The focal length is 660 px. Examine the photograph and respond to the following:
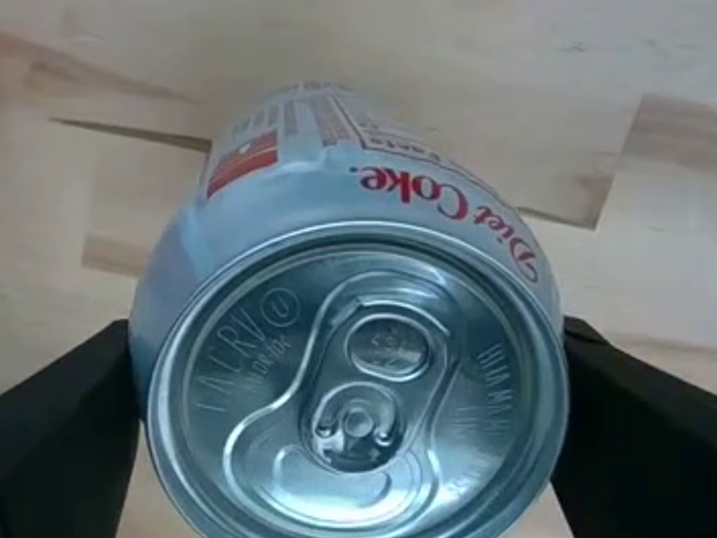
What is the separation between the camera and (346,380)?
0.268 ft

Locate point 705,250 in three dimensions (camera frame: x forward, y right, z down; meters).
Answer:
(0.221, 0.109, -0.006)

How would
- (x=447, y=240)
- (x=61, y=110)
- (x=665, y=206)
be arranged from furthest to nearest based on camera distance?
(x=665, y=206)
(x=61, y=110)
(x=447, y=240)

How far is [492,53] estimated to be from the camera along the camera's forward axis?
0.192 m

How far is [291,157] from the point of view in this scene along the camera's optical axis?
0.297ft

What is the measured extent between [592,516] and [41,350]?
0.176 m

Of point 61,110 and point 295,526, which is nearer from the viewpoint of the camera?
point 295,526

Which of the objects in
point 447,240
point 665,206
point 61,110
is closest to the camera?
point 447,240

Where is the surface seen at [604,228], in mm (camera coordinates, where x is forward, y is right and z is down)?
(215, 76, -13)

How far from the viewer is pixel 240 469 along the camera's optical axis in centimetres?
8.4

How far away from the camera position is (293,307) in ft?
0.260

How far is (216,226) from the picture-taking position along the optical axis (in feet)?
0.272

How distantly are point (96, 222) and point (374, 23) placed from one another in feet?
0.334

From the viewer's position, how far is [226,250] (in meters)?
0.078

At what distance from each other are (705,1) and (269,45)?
0.124 m

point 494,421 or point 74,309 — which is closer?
point 494,421

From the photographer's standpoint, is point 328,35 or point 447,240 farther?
point 328,35

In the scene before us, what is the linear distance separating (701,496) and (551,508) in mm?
187

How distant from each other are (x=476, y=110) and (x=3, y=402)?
0.158 m

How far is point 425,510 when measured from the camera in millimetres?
88

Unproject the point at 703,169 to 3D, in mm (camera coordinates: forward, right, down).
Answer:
(211, 104, -31)

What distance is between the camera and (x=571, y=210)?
211 mm

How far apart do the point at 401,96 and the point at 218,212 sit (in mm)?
121
